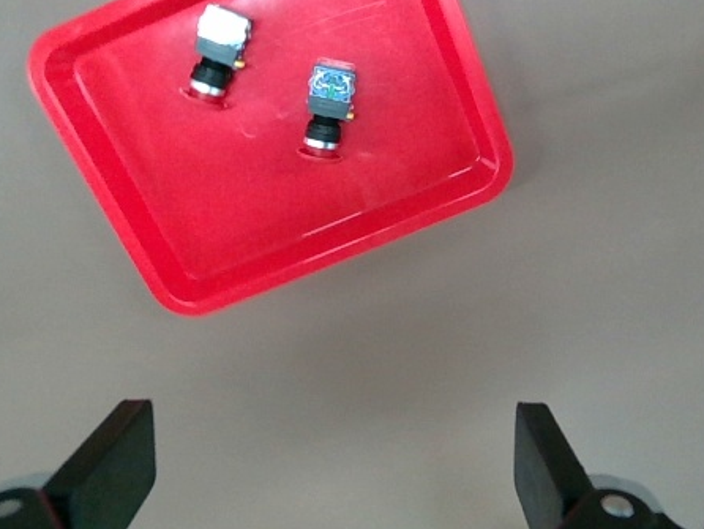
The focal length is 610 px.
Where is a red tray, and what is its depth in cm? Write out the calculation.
Pixel: (387, 209)
Edge pixels: (88, 185), (468, 28)
Size in the image = √((468 − 88)² + (185 − 28)²) = 411 px
Physical size ≈ 33.3 cm
Distance from the camera = focal length × physical size ÷ size in the image = 610 × 33.3 ÷ 411 = 49.4 cm
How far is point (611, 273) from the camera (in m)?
0.574
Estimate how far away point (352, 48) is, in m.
0.505
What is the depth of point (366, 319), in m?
0.578
